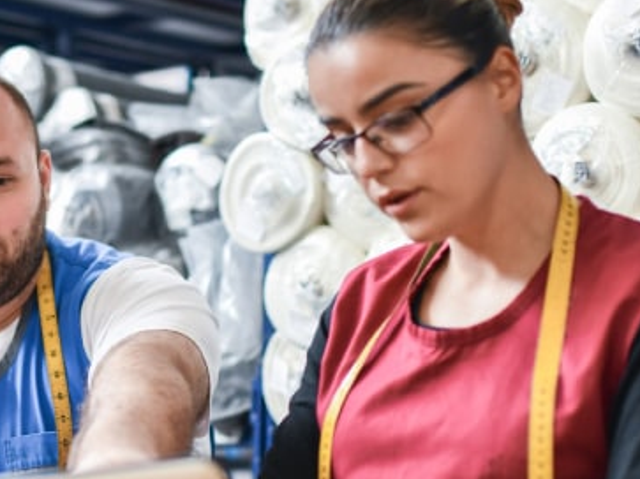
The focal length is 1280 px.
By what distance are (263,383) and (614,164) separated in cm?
102

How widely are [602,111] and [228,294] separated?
1.25 metres

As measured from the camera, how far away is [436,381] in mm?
1472

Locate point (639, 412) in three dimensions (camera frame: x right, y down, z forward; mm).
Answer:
(312, 171, 1268)

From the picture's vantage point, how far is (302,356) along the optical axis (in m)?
2.83

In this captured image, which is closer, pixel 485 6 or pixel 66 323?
pixel 485 6

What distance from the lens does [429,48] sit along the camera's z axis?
1.38 meters

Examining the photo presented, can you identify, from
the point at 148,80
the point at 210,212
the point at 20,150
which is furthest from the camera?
the point at 148,80

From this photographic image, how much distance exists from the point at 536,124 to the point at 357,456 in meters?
1.17

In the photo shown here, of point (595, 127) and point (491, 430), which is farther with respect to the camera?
point (595, 127)

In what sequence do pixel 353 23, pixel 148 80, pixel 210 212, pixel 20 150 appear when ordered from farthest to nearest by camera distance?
pixel 148 80 > pixel 210 212 > pixel 20 150 > pixel 353 23

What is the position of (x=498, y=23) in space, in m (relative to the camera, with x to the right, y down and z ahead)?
(0.20, -0.24, 1.46)

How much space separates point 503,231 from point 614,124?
0.93 m

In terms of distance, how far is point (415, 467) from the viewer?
1.45 m

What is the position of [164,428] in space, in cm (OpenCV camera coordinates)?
(-20, 25, 166)

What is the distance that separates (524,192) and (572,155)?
0.91 meters

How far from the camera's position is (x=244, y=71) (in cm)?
591

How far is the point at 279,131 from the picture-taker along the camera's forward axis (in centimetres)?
286

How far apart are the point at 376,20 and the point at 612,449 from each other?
513 mm

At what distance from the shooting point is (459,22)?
1400 millimetres

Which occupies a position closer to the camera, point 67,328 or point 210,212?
point 67,328

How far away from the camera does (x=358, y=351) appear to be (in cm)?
162

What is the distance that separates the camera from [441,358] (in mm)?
1473
